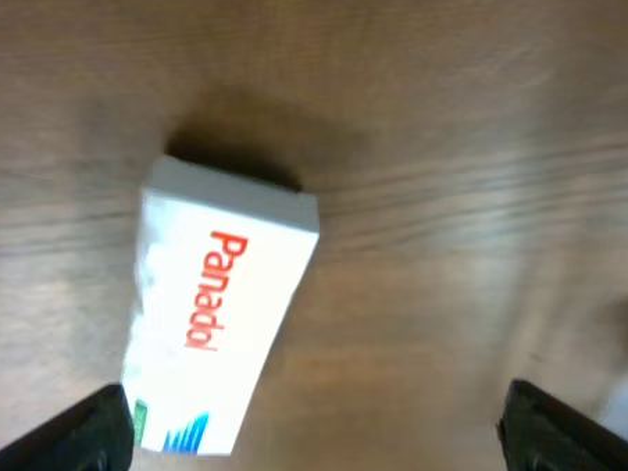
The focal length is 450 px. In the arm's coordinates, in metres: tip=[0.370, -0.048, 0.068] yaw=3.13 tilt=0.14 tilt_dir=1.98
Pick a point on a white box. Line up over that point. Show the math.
White box: at (228, 238)
Where the gripper would land: (308, 266)
Offset right in the picture ≈ -0.023 m
Offset up in the picture ≈ 0.012 m
Picture right, in the arm's axes = (cos(yaw), sin(yaw)) = (cos(3.13), sin(3.13)) = (-1.000, 0.012)
Picture up, in the arm's axes = (-sin(yaw), cos(yaw)) = (-0.012, -1.000)
Move = offset right × picture right + offset up × picture up = -0.023 × (-1.000, 0.012) + 0.012 × (-0.012, -1.000) = (0.023, -0.012) m
New position = tip + move = (0.370, -0.048) + (0.023, -0.012) = (0.393, -0.060) m
Distance to move = √(0.023² + (-0.012)²) = 0.026 m
Lined up before the move (within 0.02 m)? 0.026 ≥ 0.02, so no
